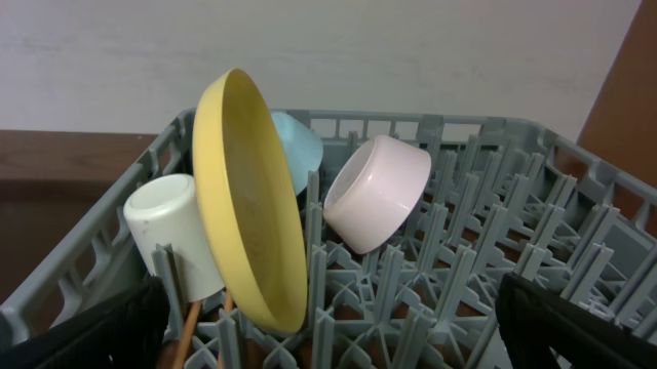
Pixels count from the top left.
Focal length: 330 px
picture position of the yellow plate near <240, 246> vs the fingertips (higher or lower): Higher
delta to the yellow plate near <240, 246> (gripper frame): Left by 4.0 cm / down by 2.0 cm / forward by 5.7 cm
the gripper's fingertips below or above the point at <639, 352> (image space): Above
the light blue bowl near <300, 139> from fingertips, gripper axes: Left by 2.8 cm / down by 3.1 cm / forward by 25.7 cm
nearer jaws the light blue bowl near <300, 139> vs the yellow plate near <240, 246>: The yellow plate
